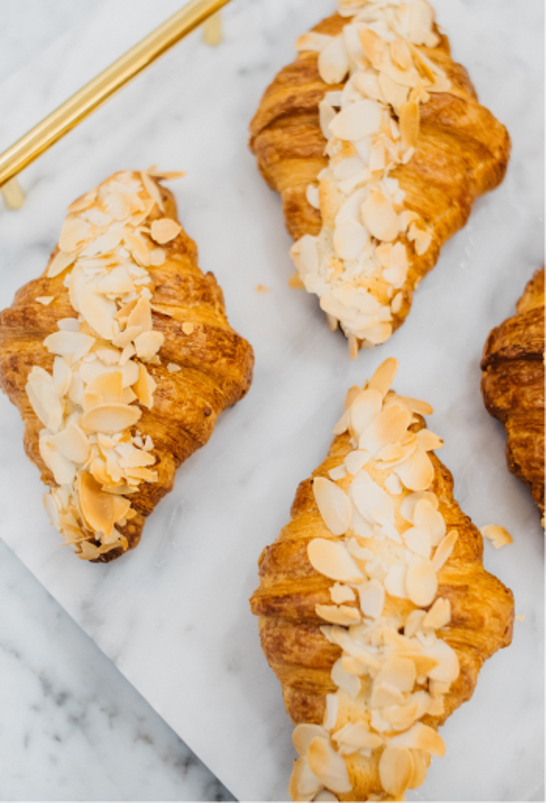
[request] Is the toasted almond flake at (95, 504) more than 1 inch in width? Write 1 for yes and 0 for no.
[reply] 0
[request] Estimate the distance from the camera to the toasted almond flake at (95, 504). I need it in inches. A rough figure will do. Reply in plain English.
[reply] Approximately 15 inches.
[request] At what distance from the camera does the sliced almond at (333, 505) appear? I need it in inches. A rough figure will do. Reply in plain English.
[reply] About 15 inches from the camera.
